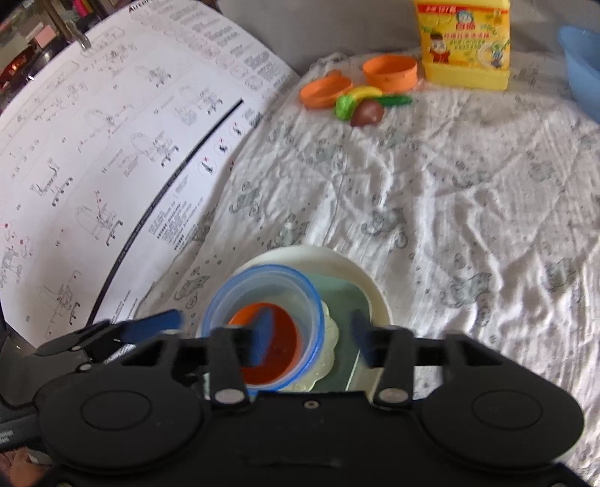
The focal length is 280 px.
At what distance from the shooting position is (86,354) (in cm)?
12.8

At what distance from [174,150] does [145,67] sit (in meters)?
0.217

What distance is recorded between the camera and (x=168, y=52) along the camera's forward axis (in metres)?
0.416

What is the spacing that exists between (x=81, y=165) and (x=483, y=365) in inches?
20.43

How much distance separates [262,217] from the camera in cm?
33.8

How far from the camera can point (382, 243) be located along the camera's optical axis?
0.262 metres

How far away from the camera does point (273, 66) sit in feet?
1.862

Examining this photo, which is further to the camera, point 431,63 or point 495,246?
point 431,63

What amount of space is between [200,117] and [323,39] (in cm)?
33.7

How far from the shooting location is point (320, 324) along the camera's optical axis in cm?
18.7

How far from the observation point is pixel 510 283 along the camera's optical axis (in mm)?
195

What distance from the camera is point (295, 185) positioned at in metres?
0.347

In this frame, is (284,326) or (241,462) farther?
(284,326)

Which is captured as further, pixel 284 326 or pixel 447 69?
pixel 447 69

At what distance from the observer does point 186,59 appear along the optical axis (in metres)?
0.434

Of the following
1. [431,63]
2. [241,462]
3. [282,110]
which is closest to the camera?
[241,462]

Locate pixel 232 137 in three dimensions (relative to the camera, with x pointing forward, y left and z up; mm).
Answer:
(461, 142, 198)

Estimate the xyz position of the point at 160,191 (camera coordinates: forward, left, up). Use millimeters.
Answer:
(384, 235, 86)

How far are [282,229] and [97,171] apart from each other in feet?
1.060

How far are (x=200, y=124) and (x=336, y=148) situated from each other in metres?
0.258

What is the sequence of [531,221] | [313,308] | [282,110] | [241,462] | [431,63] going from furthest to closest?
[282,110]
[431,63]
[531,221]
[313,308]
[241,462]

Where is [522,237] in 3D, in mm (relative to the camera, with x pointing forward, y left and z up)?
(211, -203, 9)

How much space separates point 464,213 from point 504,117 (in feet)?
0.632
